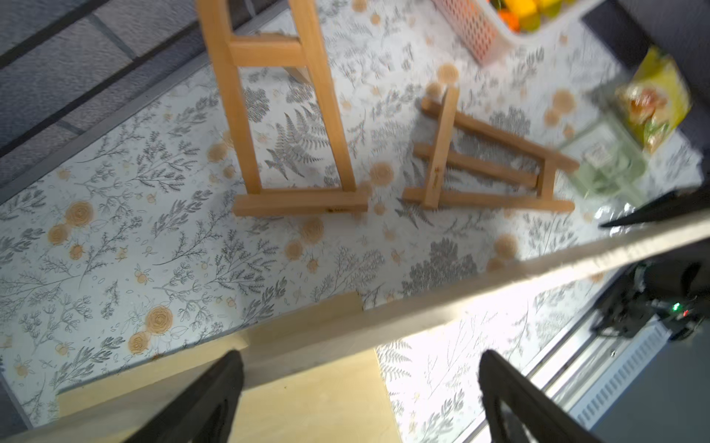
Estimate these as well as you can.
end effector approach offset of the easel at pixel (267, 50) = 7.6 inches.
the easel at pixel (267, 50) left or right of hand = Left.
